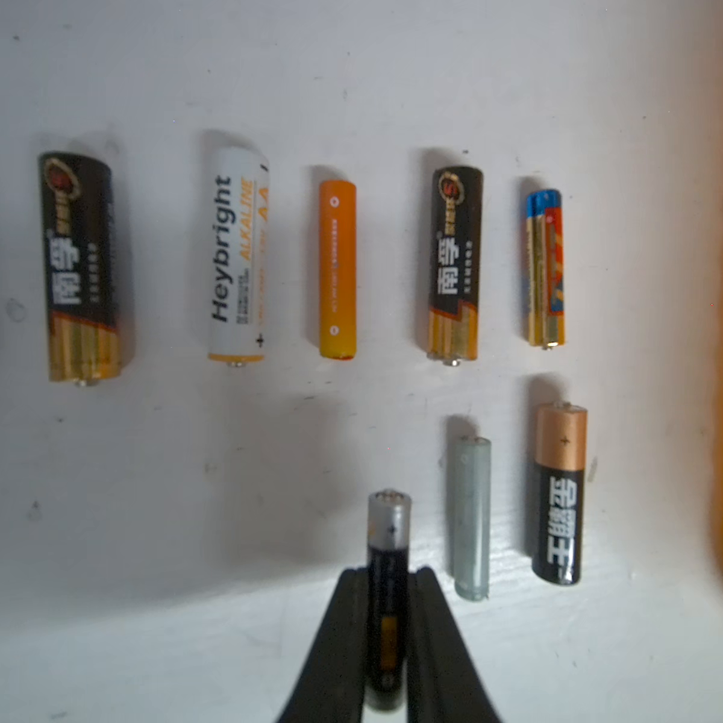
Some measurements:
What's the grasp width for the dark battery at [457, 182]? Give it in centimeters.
1.3
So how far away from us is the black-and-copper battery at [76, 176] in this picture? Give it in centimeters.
9.0
